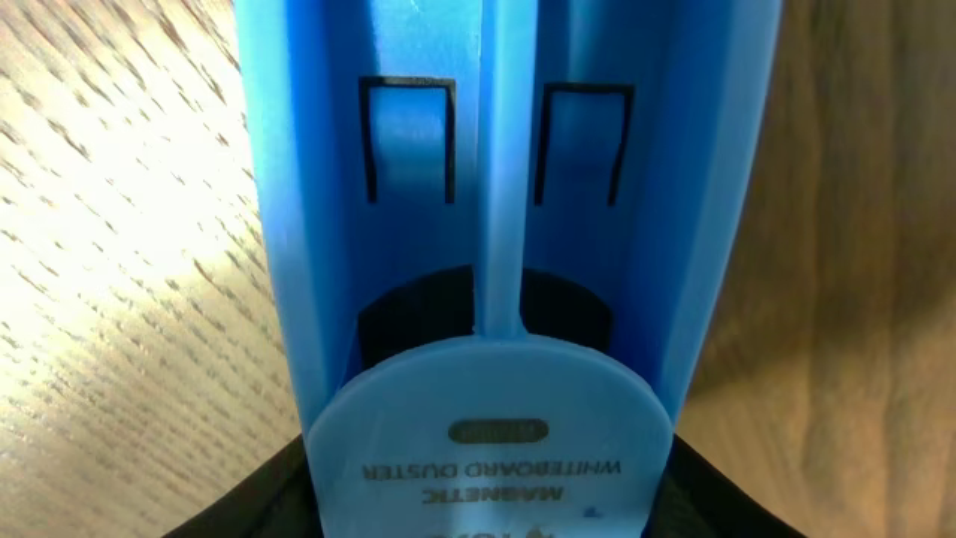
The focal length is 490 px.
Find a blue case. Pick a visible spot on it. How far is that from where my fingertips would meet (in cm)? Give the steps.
Where the fingertips would meet: at (476, 441), depth ≈ 9.5 cm
Blue case: at (505, 141), depth ≈ 5.4 cm
Ahead = object depth - fingertip depth = 5.4 - 9.5 = -4.1 cm
Right of the fingertips ≈ 0.4 cm
Down from the fingertips ≈ -4.8 cm
Total distance = √(ahead² + right² + down²) = √((-4.1)² + 0.4² + (-4.8)²) = 6.3 cm
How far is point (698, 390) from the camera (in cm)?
10.1
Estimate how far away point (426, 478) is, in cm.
6.8
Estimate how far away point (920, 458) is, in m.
0.120
